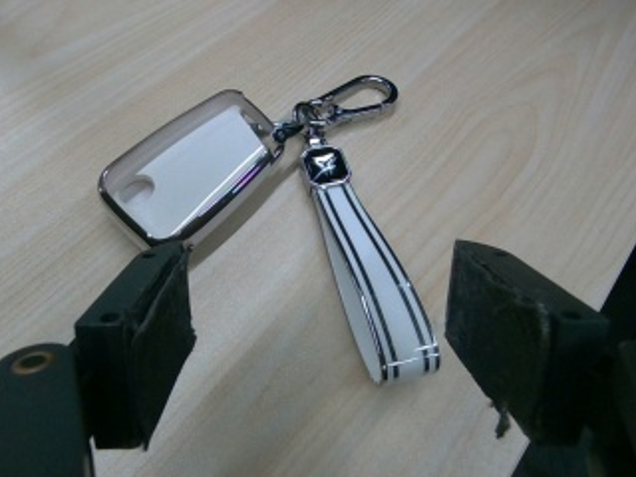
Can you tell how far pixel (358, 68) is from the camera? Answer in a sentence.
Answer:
Measured from the camera, pixel (358, 68) is 0.199 meters away.
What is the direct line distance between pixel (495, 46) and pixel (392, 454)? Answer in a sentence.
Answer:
Pixel (392, 454) lies at a distance from pixel (495, 46) of about 0.193 meters.
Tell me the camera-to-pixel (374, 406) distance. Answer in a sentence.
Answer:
Measured from the camera, pixel (374, 406) is 0.130 meters away.
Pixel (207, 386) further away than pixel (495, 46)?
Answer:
No
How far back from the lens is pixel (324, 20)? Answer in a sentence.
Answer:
Along the camera's viewing axis, pixel (324, 20) is 0.212 meters out.
